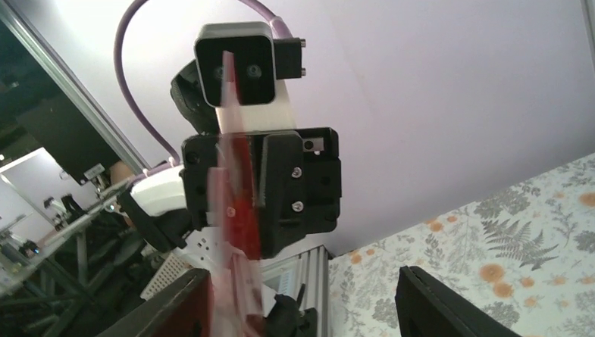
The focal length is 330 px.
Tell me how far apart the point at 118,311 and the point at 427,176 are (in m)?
3.286

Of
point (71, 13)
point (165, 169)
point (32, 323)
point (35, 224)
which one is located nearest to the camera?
point (165, 169)

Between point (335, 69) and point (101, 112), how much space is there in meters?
0.565

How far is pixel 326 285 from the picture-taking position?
2.549 feet

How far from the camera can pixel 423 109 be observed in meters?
0.711

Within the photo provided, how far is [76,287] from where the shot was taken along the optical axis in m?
3.123

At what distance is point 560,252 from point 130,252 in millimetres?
3404

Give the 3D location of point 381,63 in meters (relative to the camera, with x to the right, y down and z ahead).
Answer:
(0.176, -0.220, 0.675)

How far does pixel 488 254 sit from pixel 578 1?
501 mm

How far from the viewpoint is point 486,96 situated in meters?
0.687

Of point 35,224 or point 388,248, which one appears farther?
point 35,224

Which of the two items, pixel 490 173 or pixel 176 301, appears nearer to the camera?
pixel 176 301

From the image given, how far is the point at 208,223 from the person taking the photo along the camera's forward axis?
0.222 metres

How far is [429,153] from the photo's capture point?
2.484ft

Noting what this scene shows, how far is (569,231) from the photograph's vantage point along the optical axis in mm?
563

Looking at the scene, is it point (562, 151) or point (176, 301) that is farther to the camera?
point (562, 151)

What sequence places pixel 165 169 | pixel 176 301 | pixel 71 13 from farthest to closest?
pixel 71 13 → pixel 165 169 → pixel 176 301

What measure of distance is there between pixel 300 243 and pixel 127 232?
334.5 cm

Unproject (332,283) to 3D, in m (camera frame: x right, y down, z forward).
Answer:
(0.084, 0.274, 0.773)

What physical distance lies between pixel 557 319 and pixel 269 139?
1.784ft

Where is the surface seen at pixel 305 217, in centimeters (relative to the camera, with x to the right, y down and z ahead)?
(0.5, 3.1, 20.3)

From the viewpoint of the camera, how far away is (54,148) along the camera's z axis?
87.8 centimetres

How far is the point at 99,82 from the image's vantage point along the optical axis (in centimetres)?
74.8
